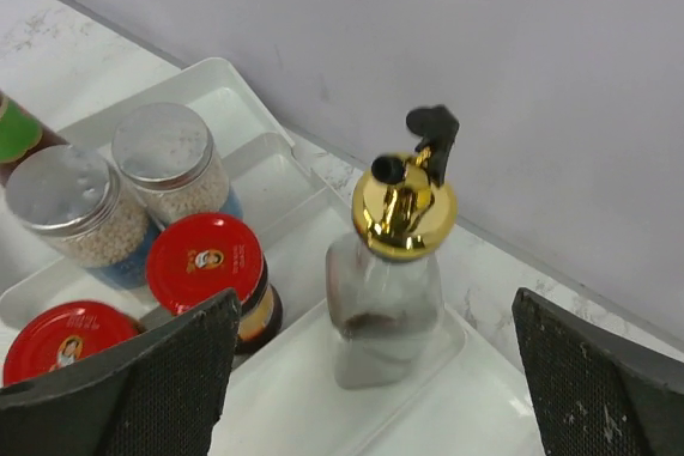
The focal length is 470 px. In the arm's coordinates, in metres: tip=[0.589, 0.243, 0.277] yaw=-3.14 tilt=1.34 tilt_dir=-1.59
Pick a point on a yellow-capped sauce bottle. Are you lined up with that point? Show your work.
Yellow-capped sauce bottle: pixel (24, 134)
Where the gripper would land if it went straight down: (343, 402)
Offset right in the picture: about -0.214 m
Offset up in the picture: about 0.144 m
Picture right, in the arm's axes = (cos(yaw), sin(yaw)) = (cos(-3.14), sin(-3.14)) = (-1.000, -0.002)
Picture up, in the arm's axes = (-sin(yaw), cos(yaw)) = (0.002, -1.000)
Move = offset right * picture right + offset up * picture up = -0.214 * (-1.000, -0.002) + 0.144 * (0.002, -1.000) = (0.214, -0.144) m
Target = tip + move = (0.589, 0.243) + (0.214, -0.144) = (0.803, 0.099) m
Distance to move = sqrt(0.214^2 + (-0.144)^2) = 0.258 m
Lined up (within 0.02 m)? 0.258 >= 0.02, so no
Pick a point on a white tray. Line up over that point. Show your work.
White tray: pixel (439, 445)
Where the gripper would land if it went straight down: (343, 402)
Offset right in the picture: about 0.076 m
Offset up in the picture: about -0.031 m
Picture right, in the arm's axes = (cos(yaw), sin(yaw)) = (cos(-3.14), sin(-3.14)) = (-1.000, -0.002)
Picture up, in the arm's axes = (-sin(yaw), cos(yaw)) = (0.002, -1.000)
Move = offset right * picture right + offset up * picture up = 0.076 * (-1.000, -0.002) + (-0.031) * (0.002, -1.000) = (-0.076, 0.031) m
Target = tip + move = (0.589, 0.243) + (-0.076, 0.031) = (0.513, 0.274) m
Distance to move = sqrt((-0.076)^2 + 0.031^2) = 0.082 m
Already lined up (within 0.02 m)? 0.082 >= 0.02, so no
